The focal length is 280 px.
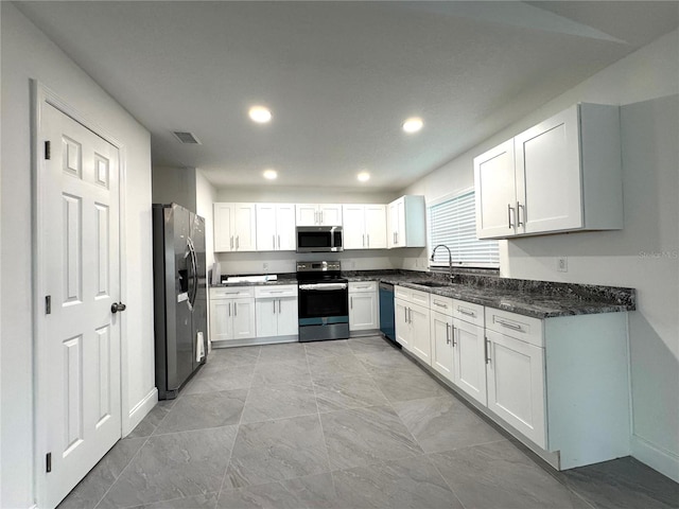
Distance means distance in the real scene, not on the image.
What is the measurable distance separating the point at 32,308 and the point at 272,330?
2.85 m

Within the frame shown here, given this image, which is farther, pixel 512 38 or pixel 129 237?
pixel 129 237

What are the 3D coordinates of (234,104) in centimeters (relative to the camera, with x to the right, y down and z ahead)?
(-79, -113, 209)

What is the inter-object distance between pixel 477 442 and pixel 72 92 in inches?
129

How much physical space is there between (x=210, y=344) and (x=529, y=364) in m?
3.66

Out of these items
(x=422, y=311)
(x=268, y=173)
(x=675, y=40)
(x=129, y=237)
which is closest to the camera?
(x=675, y=40)

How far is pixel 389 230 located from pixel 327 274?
1.29 meters

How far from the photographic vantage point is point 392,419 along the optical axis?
2.12m

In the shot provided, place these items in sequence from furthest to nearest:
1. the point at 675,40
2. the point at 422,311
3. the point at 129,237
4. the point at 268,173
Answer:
the point at 268,173 > the point at 422,311 > the point at 129,237 > the point at 675,40

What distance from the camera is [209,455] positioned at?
176 cm

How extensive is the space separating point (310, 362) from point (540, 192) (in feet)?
9.19

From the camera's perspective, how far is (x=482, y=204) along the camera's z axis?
2459 mm

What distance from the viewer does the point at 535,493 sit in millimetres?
1422

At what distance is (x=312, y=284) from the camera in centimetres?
408

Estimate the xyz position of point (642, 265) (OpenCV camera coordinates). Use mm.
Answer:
(1767, 65, 1620)

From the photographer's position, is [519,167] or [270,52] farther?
[519,167]

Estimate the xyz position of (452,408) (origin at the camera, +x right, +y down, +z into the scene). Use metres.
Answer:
(0.92, 1.25, 2.25)

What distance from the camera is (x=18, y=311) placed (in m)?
1.24

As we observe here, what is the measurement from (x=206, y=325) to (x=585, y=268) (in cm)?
369

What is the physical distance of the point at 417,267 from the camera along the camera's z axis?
176 inches

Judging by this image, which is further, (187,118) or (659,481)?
(187,118)

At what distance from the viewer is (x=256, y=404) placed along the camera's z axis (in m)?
2.38

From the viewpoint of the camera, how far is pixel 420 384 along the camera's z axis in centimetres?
269
